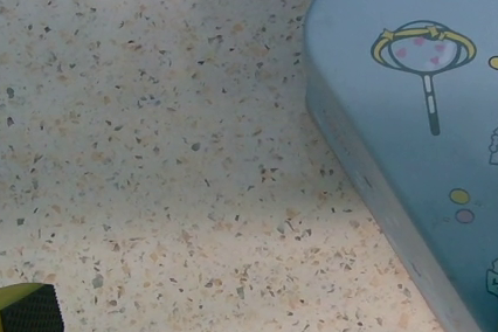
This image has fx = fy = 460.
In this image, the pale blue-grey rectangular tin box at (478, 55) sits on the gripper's right.
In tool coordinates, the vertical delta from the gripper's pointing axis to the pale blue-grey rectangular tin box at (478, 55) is 4.5 centimetres up.
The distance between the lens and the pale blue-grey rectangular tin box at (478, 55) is 9.9 centimetres.
